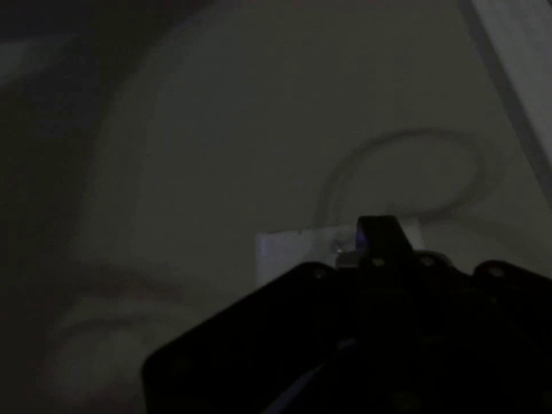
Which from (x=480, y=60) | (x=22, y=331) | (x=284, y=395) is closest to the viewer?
(x=284, y=395)

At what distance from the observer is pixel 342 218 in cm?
20.8

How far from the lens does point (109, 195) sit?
22.9 centimetres

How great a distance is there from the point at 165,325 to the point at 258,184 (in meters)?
0.083

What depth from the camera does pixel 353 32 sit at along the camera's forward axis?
27.7 centimetres

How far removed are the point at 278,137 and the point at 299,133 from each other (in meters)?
0.013

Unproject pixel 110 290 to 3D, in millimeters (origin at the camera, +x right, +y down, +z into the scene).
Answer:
(-76, 39, 200)

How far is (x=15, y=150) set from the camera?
0.251 metres

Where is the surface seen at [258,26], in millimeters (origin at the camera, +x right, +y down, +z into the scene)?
(-12, -122, 288)

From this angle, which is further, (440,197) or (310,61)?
(310,61)

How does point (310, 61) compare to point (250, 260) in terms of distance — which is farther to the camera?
point (310, 61)

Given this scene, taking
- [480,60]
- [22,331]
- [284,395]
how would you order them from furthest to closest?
1. [480,60]
2. [22,331]
3. [284,395]

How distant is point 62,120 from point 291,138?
0.453 ft

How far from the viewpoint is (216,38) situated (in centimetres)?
28.6

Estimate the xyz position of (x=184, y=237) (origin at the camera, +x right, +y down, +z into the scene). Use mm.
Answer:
(-45, 15, 212)

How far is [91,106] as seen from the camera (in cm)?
26.5

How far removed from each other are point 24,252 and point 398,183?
0.622ft

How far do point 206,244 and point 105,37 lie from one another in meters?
0.181

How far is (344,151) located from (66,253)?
5.90 inches

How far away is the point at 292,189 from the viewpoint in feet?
0.722

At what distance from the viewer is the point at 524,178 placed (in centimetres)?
21.0

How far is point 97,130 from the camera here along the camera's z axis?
0.834ft

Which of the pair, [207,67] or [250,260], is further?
[207,67]
